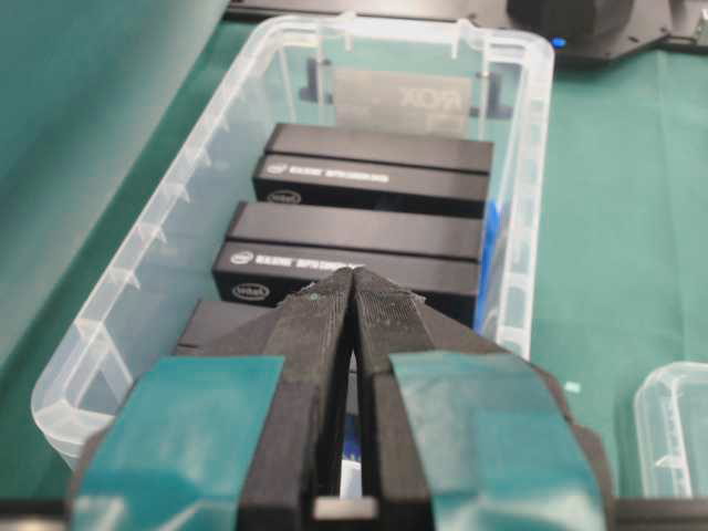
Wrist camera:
| z offset pixel (572, 245) from the box at (520, 167) | 6.7in |
| distant one of pixel (154, 250), pixel (342, 162) | pixel (342, 162) |
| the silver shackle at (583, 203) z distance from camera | not in this picture |
| pixel (212, 417) observed depth | 2.9in |
